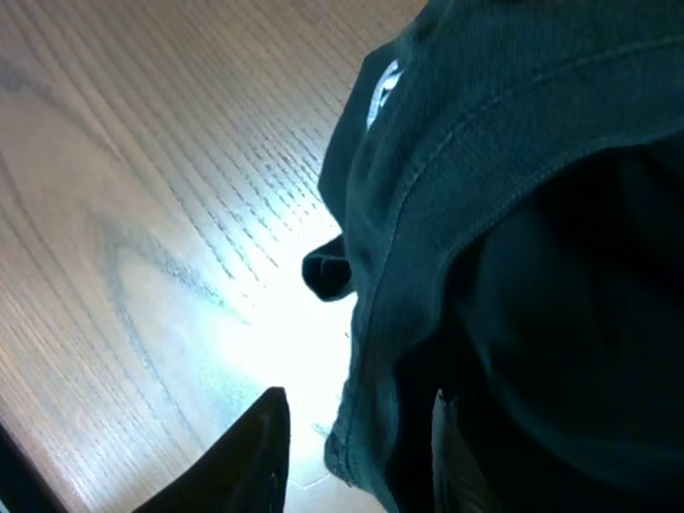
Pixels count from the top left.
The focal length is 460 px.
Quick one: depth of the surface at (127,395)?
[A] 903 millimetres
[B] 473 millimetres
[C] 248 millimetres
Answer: C
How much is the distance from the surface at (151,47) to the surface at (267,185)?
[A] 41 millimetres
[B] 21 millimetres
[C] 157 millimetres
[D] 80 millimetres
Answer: D
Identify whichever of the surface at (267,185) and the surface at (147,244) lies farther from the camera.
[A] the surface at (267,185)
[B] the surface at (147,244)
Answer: B
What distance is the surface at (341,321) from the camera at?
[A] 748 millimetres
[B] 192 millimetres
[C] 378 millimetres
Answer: B
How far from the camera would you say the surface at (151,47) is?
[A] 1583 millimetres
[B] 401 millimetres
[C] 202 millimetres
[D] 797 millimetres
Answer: C
